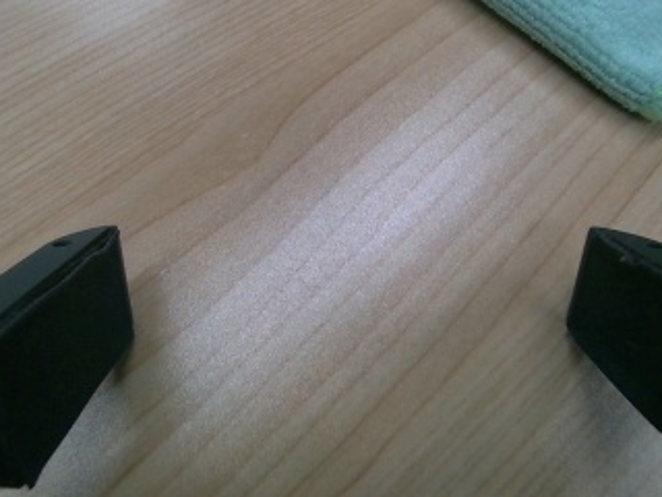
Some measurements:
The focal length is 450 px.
Q: What depth does the camera see the point at (x=123, y=203) at? (Unit: cm) Leave out the unit.
A: 10.6
Q: Which is further off, the point at (x=416, y=402) or the point at (x=36, y=139)?
A: point at (x=36, y=139)
Q: Is the point at (x=245, y=110) located more distant from the camera compared to the point at (x=162, y=309)? Reply YES or NO.
A: YES
Q: The point at (x=181, y=193): more than 5.3 cm from the lens or not? Reply YES or NO.
A: YES
Q: Depth of the point at (x=286, y=83) from the viewer? (Unit: cm) Leave out the unit.
A: 12.0
Q: What's the distance between the point at (x=123, y=203) and the point at (x=36, y=139)? (Unit: cm) Leave out the unit.
A: 3.1
